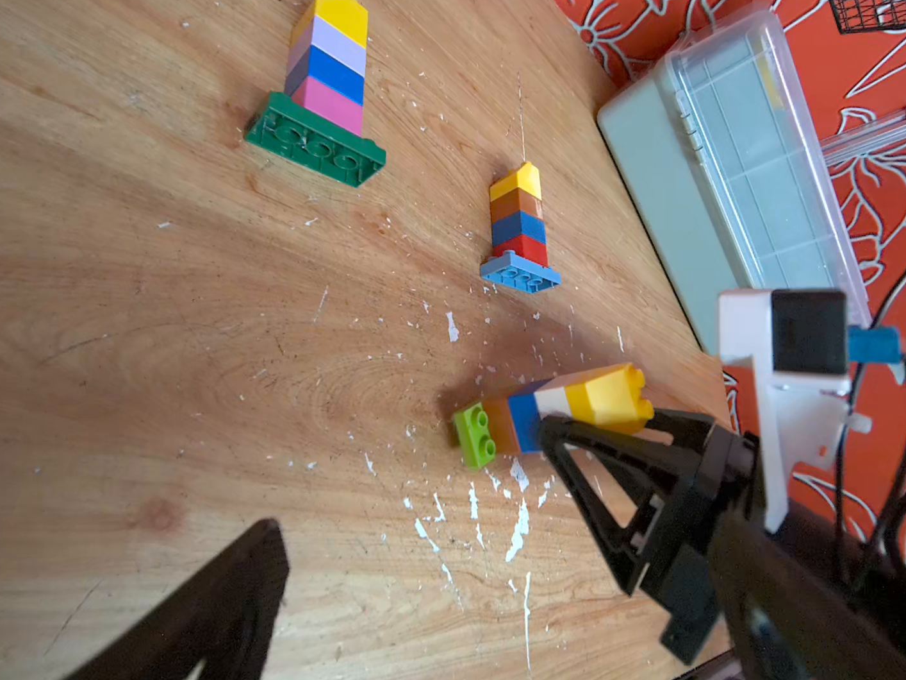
How far past the fingertips, in the pointing direction, is the yellow lego brick at column 524, row 179? Give it in millimetres.
Answer:
292 millimetres.
Sighting down the gripper, is the yellow lego brick at column 524, row 179 within 10 millimetres of that line? Reply YES or NO.
Answer:
NO.
